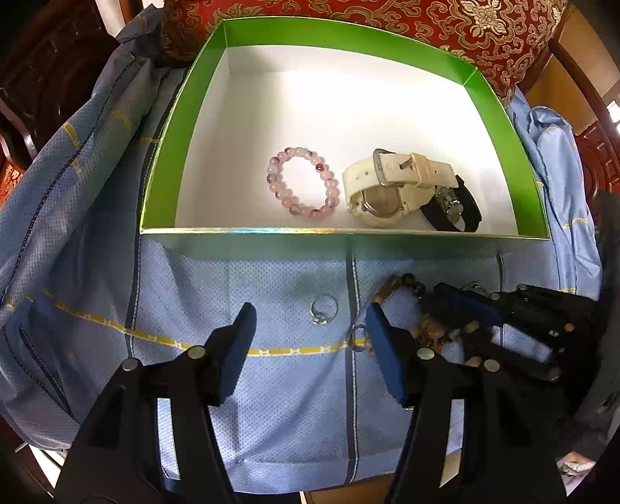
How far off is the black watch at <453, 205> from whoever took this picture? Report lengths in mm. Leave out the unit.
179
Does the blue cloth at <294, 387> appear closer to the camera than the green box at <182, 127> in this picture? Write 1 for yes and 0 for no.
0
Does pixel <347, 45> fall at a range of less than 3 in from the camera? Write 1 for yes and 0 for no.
0
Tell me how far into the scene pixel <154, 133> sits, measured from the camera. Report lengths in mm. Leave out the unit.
164
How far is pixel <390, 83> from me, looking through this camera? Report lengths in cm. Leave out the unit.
21.6
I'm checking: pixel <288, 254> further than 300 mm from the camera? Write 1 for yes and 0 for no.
0
